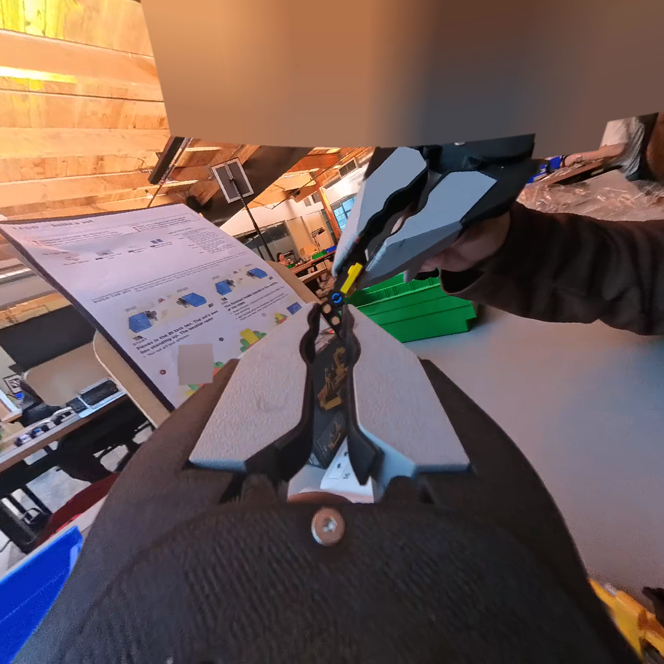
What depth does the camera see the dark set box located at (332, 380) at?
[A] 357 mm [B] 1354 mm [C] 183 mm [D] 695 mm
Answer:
[A]
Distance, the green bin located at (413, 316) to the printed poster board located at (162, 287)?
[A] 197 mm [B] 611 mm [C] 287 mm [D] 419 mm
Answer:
[D]
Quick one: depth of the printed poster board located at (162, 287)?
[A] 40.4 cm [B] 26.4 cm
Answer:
[A]
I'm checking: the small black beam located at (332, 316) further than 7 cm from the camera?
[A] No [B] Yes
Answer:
[B]
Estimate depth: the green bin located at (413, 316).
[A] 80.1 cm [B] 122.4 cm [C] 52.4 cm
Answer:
[C]
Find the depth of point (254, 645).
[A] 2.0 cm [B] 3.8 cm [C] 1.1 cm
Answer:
[B]
